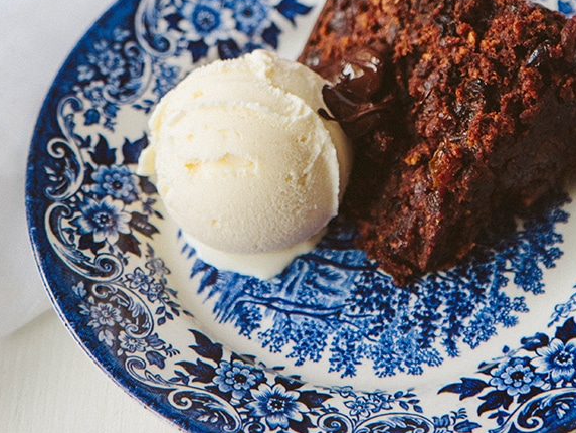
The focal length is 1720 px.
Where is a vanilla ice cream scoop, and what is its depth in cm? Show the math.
Pixel: (246, 160)
Endpoints: (227, 61), (268, 276)
Apparent span = sqrt((268 - 227)^2 + (276 - 61)^2) = 219 px
True span ≈ 5.5 cm
Distance = focal length * true span / apparent span = 1720 * 5.5 / 219 = 43.2 cm
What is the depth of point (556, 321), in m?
0.417
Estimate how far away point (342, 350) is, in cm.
41.9
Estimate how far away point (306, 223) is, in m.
0.435
